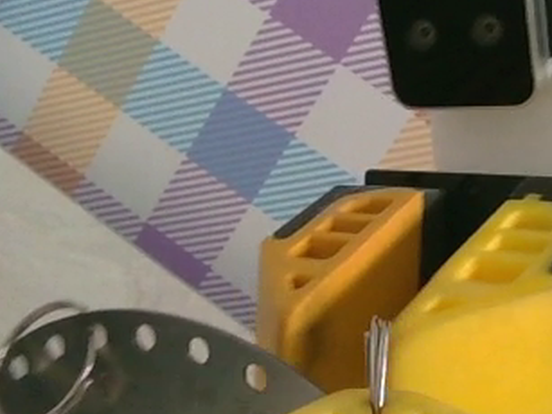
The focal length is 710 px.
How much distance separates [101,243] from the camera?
27.30 inches

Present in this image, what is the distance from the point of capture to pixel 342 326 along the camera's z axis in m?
0.14

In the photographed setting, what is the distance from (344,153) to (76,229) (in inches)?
10.45

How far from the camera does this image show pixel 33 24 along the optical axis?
0.79m

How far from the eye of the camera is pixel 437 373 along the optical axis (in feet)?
0.36

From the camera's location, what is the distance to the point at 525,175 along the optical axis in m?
0.19

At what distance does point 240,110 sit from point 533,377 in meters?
0.64

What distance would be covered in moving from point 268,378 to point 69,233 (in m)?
0.59

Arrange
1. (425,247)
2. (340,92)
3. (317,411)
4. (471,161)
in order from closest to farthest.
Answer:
1. (317,411)
2. (425,247)
3. (471,161)
4. (340,92)

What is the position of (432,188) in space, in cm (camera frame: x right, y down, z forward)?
(4.2, -0.5, 18.4)

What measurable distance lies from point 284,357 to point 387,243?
0.04 m

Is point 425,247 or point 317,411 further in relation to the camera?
point 425,247

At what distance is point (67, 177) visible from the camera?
32.34 inches

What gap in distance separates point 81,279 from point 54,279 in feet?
0.08

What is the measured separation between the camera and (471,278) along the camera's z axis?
128mm

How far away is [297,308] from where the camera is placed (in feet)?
0.41

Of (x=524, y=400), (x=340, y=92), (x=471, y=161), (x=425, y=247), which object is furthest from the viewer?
(x=340, y=92)

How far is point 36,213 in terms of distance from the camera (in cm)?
67.9

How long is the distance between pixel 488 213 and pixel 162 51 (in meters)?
0.62

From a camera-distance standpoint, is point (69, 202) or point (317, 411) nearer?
point (317, 411)

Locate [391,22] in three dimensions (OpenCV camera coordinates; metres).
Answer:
(0.031, -0.049, 0.184)

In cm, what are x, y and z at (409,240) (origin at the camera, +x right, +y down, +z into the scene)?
(3.1, 0.8, 16.1)

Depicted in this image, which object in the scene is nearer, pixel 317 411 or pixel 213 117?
pixel 317 411
